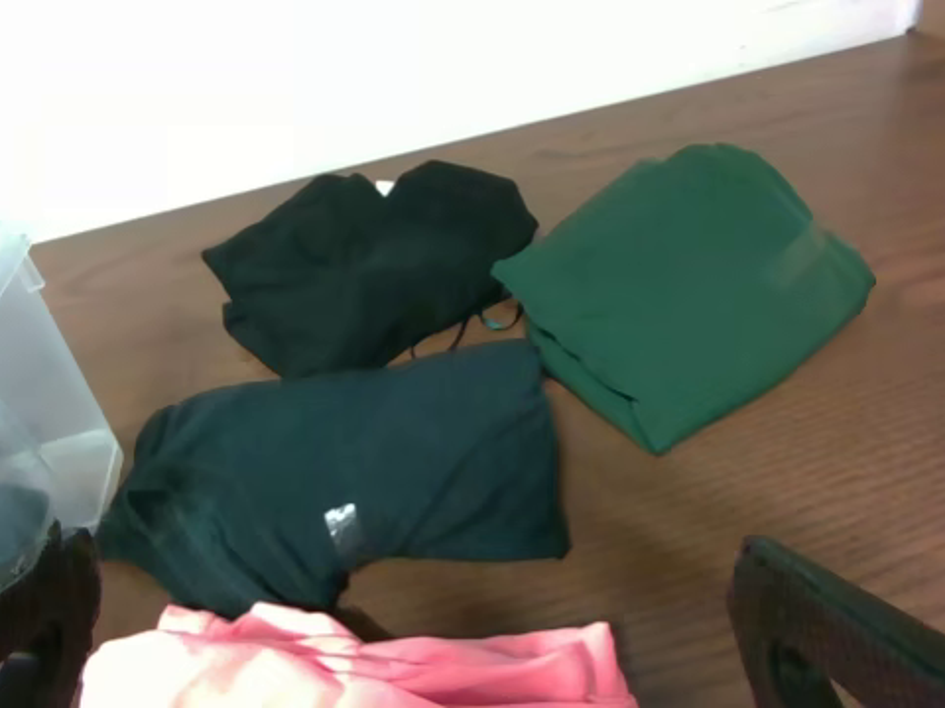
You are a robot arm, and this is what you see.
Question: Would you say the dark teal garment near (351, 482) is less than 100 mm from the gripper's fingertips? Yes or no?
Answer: No

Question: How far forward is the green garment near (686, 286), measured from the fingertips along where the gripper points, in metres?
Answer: 0.220

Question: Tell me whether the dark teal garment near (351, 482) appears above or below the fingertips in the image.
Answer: Above

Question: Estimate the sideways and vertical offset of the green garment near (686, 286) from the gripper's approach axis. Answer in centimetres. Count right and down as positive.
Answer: 12.9, 2.7

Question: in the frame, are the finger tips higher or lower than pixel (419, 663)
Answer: Higher

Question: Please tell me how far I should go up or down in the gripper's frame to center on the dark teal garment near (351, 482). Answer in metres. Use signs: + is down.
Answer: 0.086

